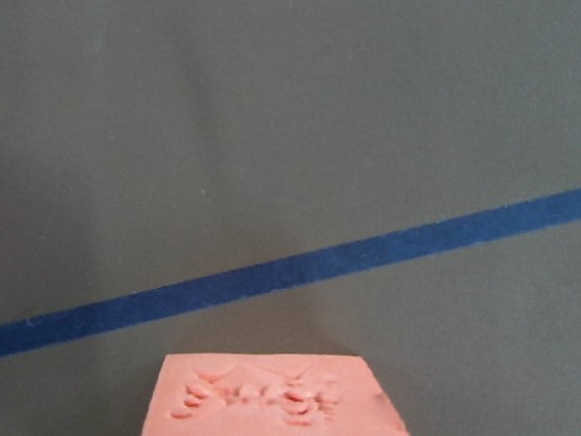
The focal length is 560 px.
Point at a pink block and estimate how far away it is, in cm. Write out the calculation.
Location: (231, 418)
Opposite edges: (147, 417), (399, 417)
Size in the image = 399 − 147 = 252 px
Physical size ≈ 6.0 cm
Distance = focal length × physical size / size in the image = 560 × 6.0 / 252 = 13.3 cm
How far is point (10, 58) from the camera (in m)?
0.17
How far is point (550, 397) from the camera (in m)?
0.18
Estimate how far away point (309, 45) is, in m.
0.17
